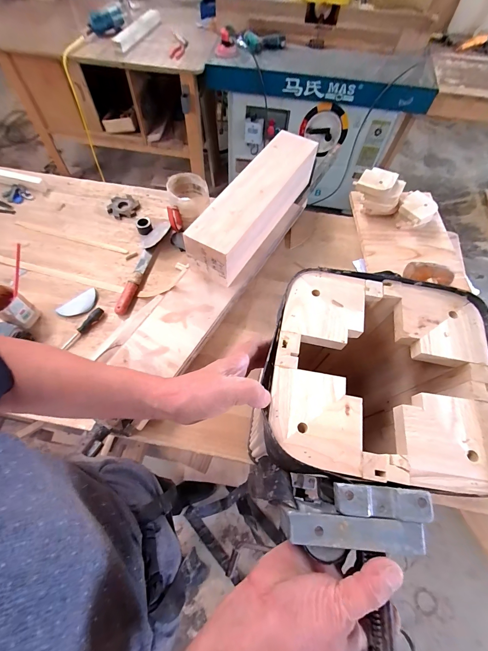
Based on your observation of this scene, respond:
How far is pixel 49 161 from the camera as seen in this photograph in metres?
2.08

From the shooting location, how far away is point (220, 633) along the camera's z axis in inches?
8.27

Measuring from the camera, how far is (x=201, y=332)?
672mm

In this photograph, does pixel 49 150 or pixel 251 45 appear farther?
pixel 49 150

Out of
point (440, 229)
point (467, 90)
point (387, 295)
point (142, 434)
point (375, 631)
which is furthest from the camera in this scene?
point (467, 90)

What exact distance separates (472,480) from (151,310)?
0.66m

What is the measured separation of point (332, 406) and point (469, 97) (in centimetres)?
191.3

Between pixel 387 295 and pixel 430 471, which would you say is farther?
pixel 387 295

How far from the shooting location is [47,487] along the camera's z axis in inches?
9.09

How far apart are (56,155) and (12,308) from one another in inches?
75.74

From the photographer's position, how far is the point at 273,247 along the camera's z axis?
828 millimetres

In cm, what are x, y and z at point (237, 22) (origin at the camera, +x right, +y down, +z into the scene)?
(-4.0, -154.6, 158.3)

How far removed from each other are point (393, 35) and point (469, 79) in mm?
437

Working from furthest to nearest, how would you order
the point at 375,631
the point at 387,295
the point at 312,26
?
1. the point at 312,26
2. the point at 387,295
3. the point at 375,631

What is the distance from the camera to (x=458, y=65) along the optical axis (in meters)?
1.57

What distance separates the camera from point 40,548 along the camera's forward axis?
194 mm

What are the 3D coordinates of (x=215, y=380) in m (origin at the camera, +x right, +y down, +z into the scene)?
(-0.029, 0.056, 0.264)

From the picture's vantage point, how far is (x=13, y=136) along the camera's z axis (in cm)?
207.6

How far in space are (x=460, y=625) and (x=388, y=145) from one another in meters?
2.40

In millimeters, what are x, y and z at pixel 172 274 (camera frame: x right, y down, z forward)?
(-213, -143, 822)

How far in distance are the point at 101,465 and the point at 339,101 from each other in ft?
6.31

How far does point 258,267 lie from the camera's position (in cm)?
78.7

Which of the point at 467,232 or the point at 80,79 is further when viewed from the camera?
the point at 467,232
